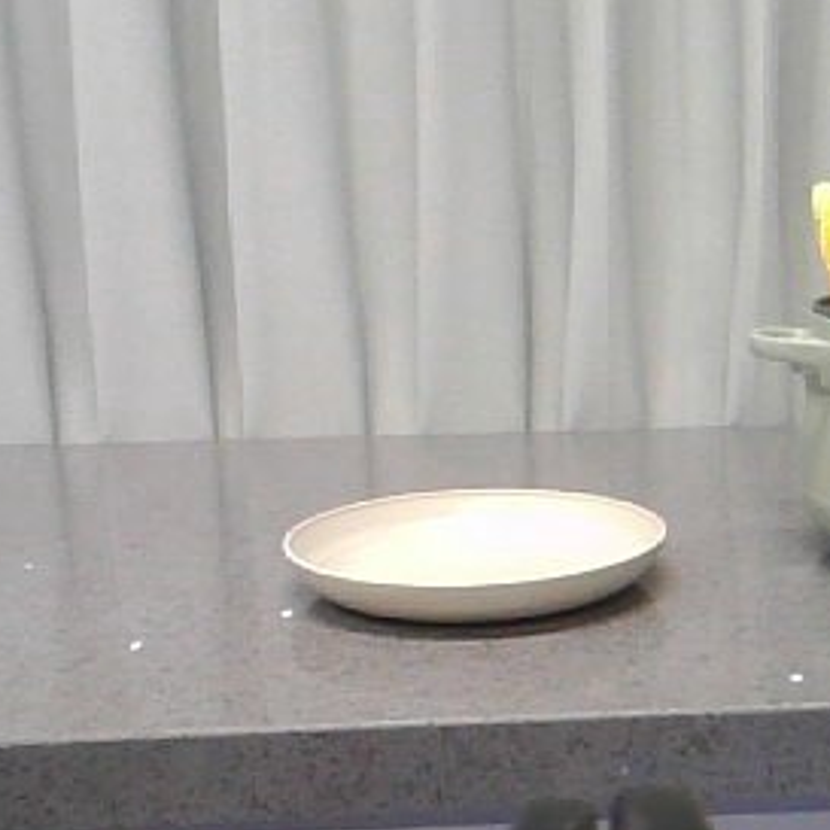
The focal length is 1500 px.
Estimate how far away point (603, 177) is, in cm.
113.6
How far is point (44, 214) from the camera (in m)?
1.156
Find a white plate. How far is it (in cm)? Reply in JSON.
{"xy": [439, 551], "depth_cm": 80.0}
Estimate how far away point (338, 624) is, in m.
0.707
